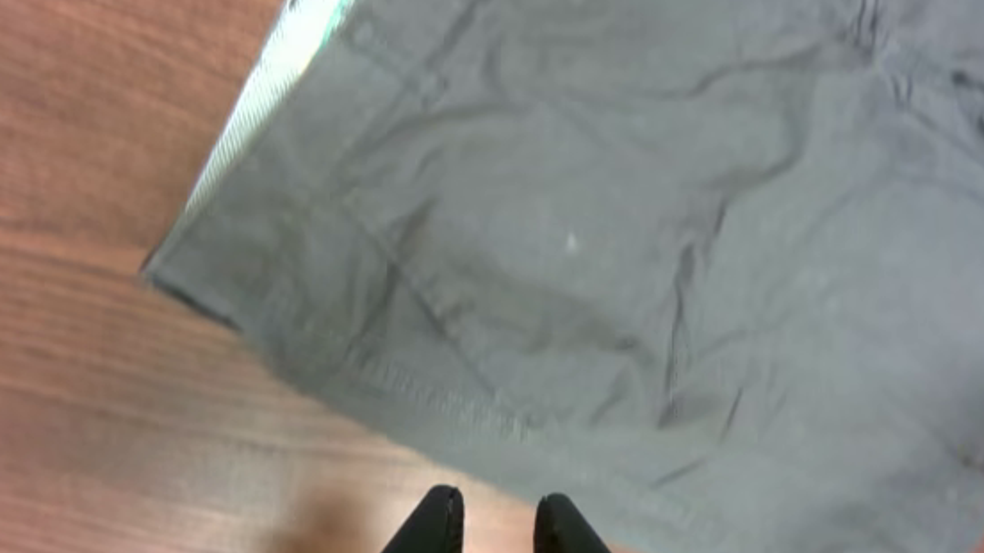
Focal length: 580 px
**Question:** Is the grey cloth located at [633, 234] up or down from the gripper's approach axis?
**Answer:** Down.

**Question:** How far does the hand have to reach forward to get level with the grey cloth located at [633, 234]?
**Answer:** 21.1 cm.

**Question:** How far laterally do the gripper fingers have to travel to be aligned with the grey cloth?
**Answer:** 6.6 cm to the right.

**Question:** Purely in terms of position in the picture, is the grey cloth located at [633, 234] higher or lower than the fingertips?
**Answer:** Higher.

